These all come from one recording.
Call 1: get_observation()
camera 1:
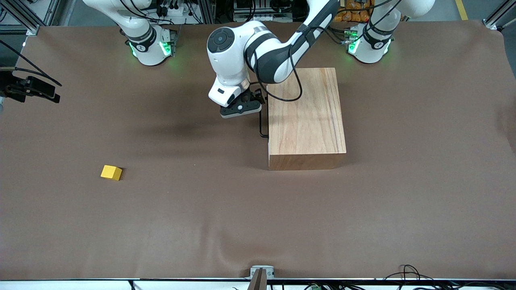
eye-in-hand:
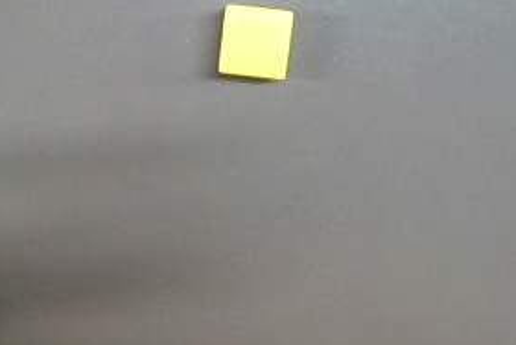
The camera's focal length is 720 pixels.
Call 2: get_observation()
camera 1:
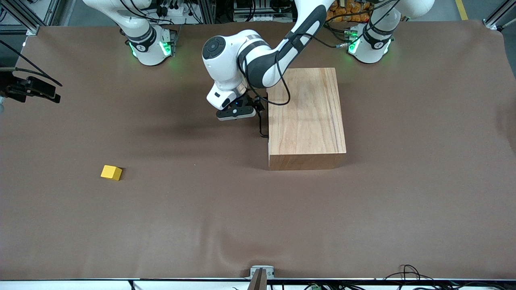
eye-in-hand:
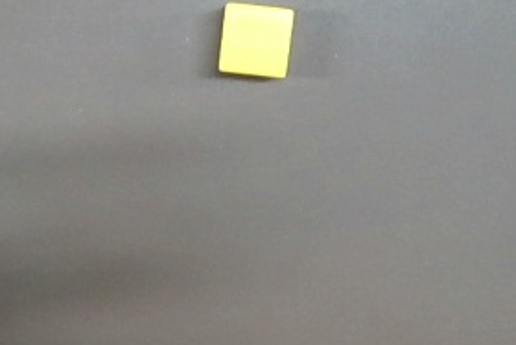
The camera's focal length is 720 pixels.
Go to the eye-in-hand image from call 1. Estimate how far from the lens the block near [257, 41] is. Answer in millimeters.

That's 526 millimeters.

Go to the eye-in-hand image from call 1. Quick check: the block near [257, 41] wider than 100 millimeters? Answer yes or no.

No.

